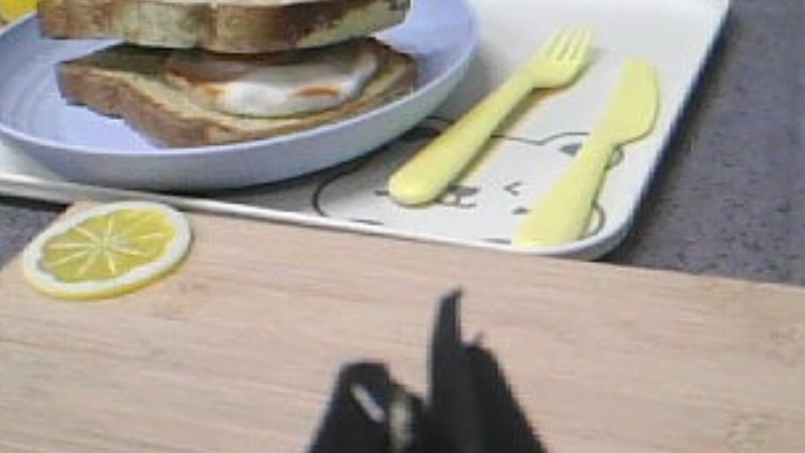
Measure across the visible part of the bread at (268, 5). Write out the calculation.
Physical size ≈ 16.2 cm
Edges: (41, 5), (409, 5)
Size in pixels = 409 - 41 = 368 px
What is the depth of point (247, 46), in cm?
50.4
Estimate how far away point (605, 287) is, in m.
0.413
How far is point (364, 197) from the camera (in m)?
0.505
